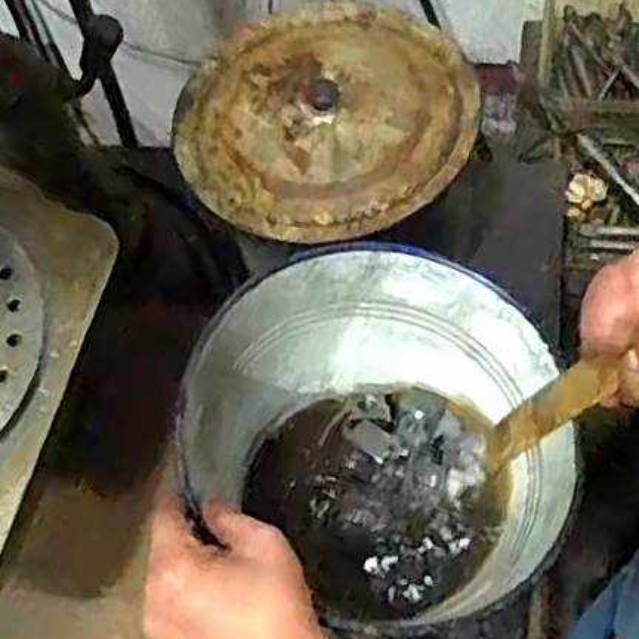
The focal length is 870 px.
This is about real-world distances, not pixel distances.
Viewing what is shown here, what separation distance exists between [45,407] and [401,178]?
326 millimetres

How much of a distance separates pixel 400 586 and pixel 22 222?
1.181 feet

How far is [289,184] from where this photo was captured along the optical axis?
0.706m

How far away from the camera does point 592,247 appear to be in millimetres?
1072

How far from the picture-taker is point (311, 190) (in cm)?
70.3

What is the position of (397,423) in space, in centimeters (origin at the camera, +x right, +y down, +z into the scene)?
(5.9, 7.9, 66.2)

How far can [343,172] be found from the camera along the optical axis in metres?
0.705

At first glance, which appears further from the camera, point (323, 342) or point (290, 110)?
point (290, 110)

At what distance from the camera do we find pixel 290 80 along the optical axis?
2.428 ft

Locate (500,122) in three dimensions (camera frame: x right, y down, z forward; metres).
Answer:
(0.357, -0.389, 1.697)

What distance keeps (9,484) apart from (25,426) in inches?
1.38

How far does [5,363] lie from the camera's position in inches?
21.56

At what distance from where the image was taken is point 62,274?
0.582m

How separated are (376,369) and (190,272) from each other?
24.8 cm

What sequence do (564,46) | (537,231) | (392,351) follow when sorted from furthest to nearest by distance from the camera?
(564,46), (537,231), (392,351)

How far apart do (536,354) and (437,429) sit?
0.127 m

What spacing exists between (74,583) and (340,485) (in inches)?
8.49

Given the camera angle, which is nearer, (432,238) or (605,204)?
(432,238)

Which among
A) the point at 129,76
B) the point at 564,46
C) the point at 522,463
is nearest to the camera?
the point at 522,463

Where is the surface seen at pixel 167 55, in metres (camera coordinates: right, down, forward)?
(-0.228, -0.398, 1.311)

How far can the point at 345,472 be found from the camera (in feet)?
2.130

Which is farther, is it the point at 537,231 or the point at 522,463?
the point at 537,231

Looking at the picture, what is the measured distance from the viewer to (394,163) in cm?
70.4
